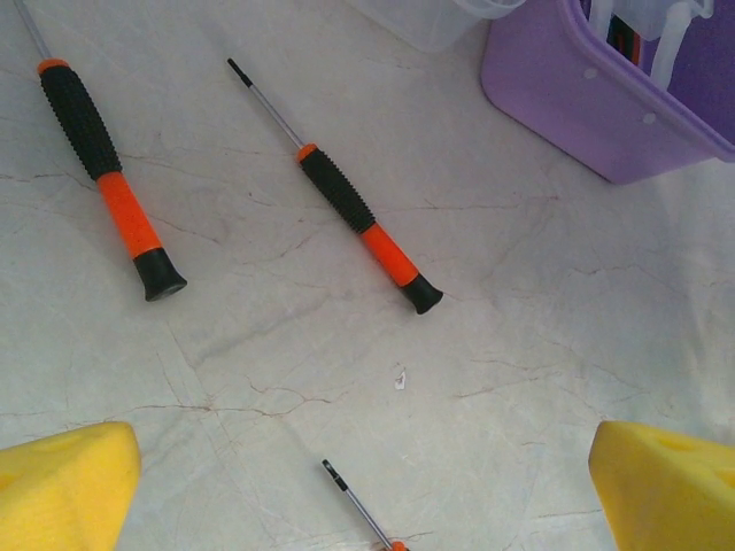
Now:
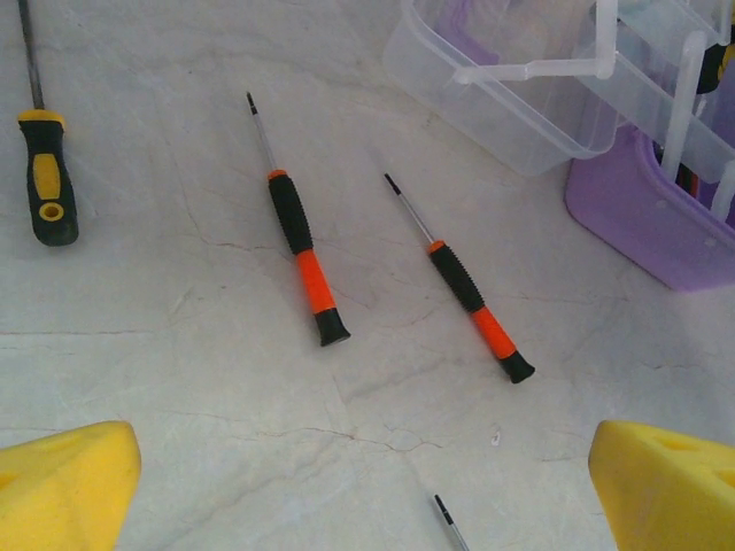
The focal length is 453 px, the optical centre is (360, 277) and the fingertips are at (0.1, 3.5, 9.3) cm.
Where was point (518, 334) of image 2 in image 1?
[425, 253]
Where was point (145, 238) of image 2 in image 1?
out of view
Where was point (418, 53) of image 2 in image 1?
out of view
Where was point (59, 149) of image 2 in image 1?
out of view
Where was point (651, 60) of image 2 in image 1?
out of view
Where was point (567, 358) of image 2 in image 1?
[487, 275]
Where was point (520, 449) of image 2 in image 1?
[432, 388]
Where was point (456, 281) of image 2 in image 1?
[337, 196]
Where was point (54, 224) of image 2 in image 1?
out of view
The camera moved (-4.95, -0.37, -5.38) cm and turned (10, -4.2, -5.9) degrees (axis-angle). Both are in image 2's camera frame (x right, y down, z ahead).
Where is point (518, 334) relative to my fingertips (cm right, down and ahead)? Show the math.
Match in image 1: (425, 253)
Lens distortion: small
With the camera's turn undone = (425, 253) rotated by (-10, 4.2, 5.9) degrees = (458, 341)
Parallax in x = 458 − 518 = -60 px
Pixels from centre = 458 − 360 = 98 px
Depth = (focal length × move right − pixels from centre × move ahead) / parallax = (453 × (-4.95) − 98 × (-5.38)) / (-60) = (-2242.35 − (-527.24)) / (-60) = -1715.11 / (-60) = 28.6 cm
Right of the camera = (x − centre x) × depth / focal length = (518 − 360) × 28.6 / 453 = 10.0 cm
Down from the camera = (y − centre y) × depth / focal length = (334 − 277) × 28.6 / 453 = 3.6 cm
From the fingertips = (right, down, depth) − fingertips = (10.0, 3.6, 28.6) − (0.1, 3.5, 9.3) = (9.9, 0.1, 19.3) cm
Would the fingertips close on that exact spot? no
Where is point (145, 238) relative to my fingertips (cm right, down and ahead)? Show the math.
Match in image 1: out of view, so can't triangulate
Estimated depth ≈ 20.8 cm
Right of the camera = (x − centre x) × depth / focal length = (145 − 360) × 20.8 / 453 = -9.9 cm
Down from the camera = (y − centre y) × depth / focal length = (238 − 277) × 20.8 / 453 = -1.8 cm
From the fingertips = (right, down, depth) − fingertips = (-9.9, -1.8, 20.8) − (0.1, 3.5, 9.3) = (-10.0, -5.3, 11.5) cm
Would the fingertips close on that exact spot? no
